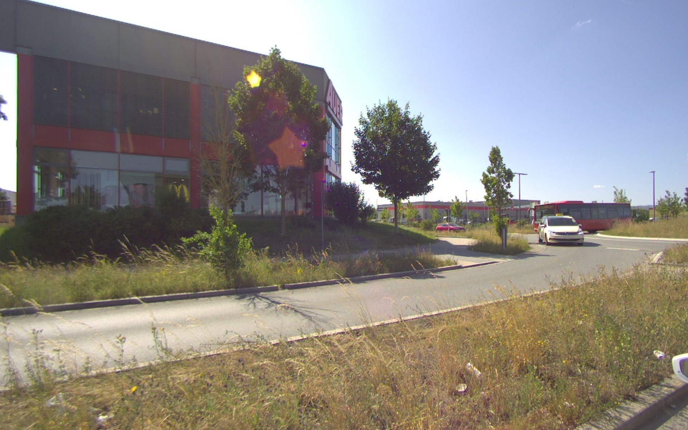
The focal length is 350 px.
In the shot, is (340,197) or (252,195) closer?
(340,197)

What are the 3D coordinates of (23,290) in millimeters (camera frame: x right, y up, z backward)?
(-5984, -1344, -6654)

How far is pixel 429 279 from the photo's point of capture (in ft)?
30.8

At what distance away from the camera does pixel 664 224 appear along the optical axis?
24599mm

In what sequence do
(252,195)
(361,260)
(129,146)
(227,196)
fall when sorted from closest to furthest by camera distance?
1. (227,196)
2. (361,260)
3. (129,146)
4. (252,195)

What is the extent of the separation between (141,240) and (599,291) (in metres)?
15.6

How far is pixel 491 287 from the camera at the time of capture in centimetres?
785

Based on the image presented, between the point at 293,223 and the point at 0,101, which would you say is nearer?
the point at 0,101

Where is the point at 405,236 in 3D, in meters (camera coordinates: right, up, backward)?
(3.80, -1.28, -21.74)

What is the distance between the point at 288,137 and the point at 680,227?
25759 millimetres

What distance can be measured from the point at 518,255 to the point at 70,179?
81.3ft

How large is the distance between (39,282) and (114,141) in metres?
15.8

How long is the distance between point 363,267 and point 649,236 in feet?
66.9

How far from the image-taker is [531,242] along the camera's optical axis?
20.5 meters

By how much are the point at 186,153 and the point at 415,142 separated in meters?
13.8

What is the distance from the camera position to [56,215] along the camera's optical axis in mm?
12287

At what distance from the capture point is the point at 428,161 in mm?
21193

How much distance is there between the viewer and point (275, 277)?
9139 millimetres

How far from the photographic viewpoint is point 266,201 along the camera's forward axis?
25430 millimetres

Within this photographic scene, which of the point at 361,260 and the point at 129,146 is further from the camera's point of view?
the point at 129,146

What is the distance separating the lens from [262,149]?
1972 centimetres

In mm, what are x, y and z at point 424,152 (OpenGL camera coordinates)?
(4941, 3664, -21800)

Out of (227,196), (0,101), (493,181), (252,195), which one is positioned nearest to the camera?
(227,196)
